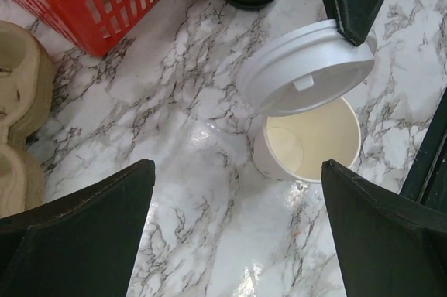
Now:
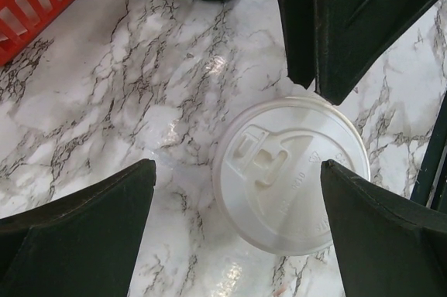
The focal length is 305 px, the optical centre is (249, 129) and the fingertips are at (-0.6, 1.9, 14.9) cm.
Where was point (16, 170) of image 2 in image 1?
[110, 129]
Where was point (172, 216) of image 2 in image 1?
[216, 170]
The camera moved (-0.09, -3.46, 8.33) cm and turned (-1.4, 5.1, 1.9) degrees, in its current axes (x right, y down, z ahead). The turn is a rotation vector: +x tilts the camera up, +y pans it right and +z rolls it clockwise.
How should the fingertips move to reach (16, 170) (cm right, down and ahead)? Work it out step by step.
Match in image 1: (110, 129)
Lens distortion: small
Corrected for the turn = (110, 129) rotated by (1.4, -5.1, -1.9) degrees = (76, 127)
Shift in x = 76 - 16 = 60 px
Pixels from centre = 76 - 249 = -173 px
Depth = (focal length * move right - pixels from centre * move ahead) / shift = (305 * (-0.09) - (-173) * 8.33) / 60 = (-27.45 - (-1441.09)) / 60 = 1413.64 / 60 = 23.6 cm
Right of the camera ~ -18.4 cm
Down from the camera ~ 3.2 cm
From the fingertips = (right, down, depth) - fingertips = (-18.4, 3.2, 23.6) - (-0.6, 1.9, 14.9) = (-17.8, 1.3, 8.7) cm
Between the fingers? no
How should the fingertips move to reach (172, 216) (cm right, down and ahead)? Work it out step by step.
Match in image 1: (216, 170)
Lens distortion: small
Corrected for the turn = (216, 170) rotated by (1.4, -5.1, -1.9) degrees = (190, 164)
Shift in y = 164 - 216 = -52 px
Pixels from centre = 164 - 129 = 35 px
Depth = (focal length * move down - pixels from centre * move ahead) / shift = (305 * (-3.46) - 35 * 8.33) / (-52) = (-1055.3 - 291.55) / (-52) = -1346.85 / (-52) = 25.9 cm
Right of the camera ~ -6.7 cm
Down from the camera ~ 7.5 cm
From the fingertips = (right, down, depth) - fingertips = (-6.7, 7.5, 25.9) - (-0.6, 1.9, 14.9) = (-6.1, 5.6, 11.0) cm
Between the fingers? no
